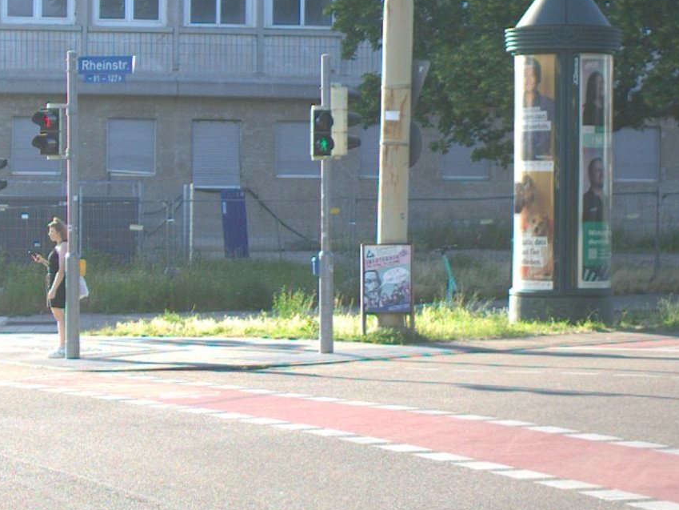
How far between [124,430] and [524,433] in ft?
9.88

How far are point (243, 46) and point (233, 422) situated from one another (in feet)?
157

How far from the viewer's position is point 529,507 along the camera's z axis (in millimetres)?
14873

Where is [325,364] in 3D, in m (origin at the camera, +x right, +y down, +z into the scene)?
(-0.15, 1.15, 28.96)

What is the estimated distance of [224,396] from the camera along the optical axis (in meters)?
24.1

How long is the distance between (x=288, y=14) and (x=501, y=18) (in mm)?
15011

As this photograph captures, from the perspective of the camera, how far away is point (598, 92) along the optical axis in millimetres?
40296

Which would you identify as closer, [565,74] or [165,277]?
[565,74]

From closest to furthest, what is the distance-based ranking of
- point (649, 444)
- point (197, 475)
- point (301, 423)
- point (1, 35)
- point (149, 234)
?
point (197, 475) → point (649, 444) → point (301, 423) → point (149, 234) → point (1, 35)

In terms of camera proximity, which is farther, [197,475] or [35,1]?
[35,1]

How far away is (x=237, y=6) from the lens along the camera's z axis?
6843 centimetres

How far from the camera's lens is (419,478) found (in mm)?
16555

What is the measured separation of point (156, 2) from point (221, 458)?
5100 cm

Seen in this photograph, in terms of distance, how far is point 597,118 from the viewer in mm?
40306

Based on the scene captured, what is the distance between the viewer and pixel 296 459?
1805cm

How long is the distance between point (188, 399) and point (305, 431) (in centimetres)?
370

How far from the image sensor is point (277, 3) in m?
68.7

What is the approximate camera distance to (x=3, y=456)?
59.6 ft

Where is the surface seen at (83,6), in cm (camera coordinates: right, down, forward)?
(-634, -611, 6767)

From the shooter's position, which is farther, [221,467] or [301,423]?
[301,423]

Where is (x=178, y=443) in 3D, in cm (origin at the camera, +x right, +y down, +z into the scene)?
(-111, 130, 1898)

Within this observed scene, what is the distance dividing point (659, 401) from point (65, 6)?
46.2m

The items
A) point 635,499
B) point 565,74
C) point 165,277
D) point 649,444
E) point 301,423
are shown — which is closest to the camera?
point 635,499
